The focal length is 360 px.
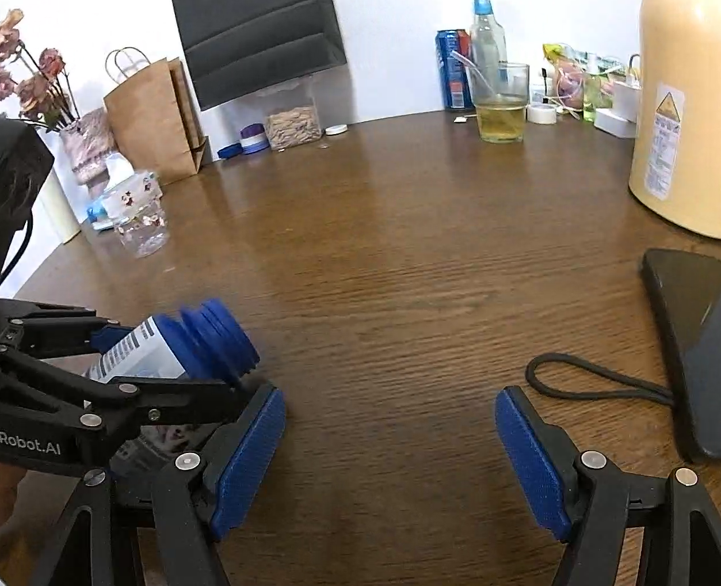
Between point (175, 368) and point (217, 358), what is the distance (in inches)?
0.82

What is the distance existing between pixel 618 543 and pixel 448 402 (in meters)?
0.115

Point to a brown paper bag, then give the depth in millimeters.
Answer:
[155,117], 572 millimeters

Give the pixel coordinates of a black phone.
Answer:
(713, 353)

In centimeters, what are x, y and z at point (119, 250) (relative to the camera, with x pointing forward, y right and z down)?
(42.3, -35.0, -6.2)

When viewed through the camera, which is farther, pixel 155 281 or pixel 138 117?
pixel 138 117

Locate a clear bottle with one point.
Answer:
(485,42)

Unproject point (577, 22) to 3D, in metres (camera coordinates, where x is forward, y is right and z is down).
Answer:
(0.456, 0.423, -0.557)

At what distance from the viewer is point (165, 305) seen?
0.275 m

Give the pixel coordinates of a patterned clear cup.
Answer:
[140, 224]

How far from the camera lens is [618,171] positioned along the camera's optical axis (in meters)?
0.303

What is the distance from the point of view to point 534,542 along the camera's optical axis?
0.308 ft

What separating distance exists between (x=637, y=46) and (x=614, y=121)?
0.370 m

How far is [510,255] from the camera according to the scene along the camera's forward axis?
0.743ft

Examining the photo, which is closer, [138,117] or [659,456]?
[659,456]

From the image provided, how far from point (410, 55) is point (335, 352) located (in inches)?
24.28

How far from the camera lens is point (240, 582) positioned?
10.3 centimetres

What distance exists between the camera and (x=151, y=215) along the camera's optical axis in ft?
1.157

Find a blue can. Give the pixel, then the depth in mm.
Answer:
(454, 68), 532 mm

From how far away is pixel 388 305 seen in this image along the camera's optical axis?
215 millimetres

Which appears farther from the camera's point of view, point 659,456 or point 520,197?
point 520,197

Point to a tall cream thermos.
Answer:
(701, 94)

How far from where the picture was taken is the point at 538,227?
0.246 meters
